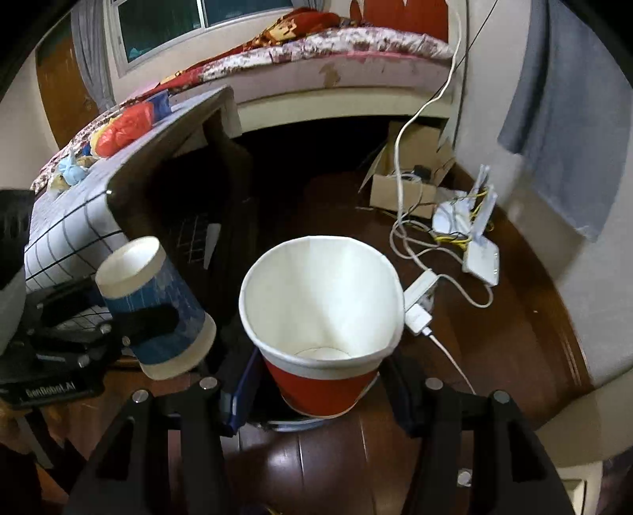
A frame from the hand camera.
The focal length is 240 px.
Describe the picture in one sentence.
A robot gripper holds a red and white paper cup above a dark wooden floor, with a blue and white cup held by another gripper on the left, and a bed, a cardboard box and white cables behind.

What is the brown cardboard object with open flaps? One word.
Box

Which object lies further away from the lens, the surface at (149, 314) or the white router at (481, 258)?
The white router at (481, 258).

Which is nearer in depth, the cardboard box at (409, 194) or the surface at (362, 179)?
The cardboard box at (409, 194).

